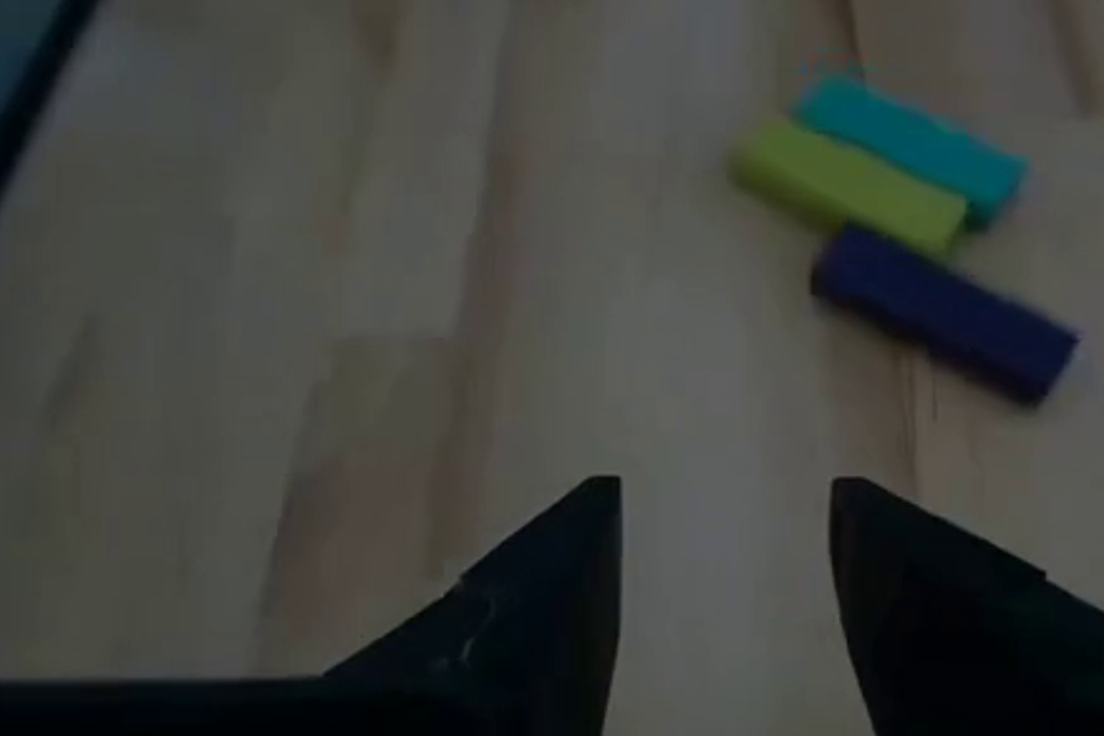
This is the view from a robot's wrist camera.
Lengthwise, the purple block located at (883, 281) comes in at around 7.6 centimetres.
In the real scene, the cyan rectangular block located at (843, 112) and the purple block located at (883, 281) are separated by 6.9 centimetres, point to point.
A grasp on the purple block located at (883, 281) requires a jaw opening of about 2.3 centimetres.
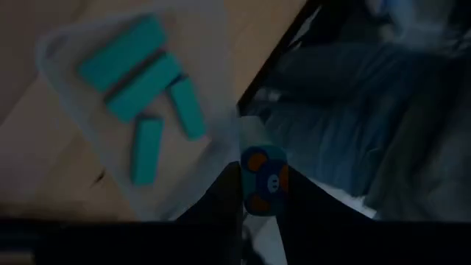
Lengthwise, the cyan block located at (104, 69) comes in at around 7.9 centimetres.
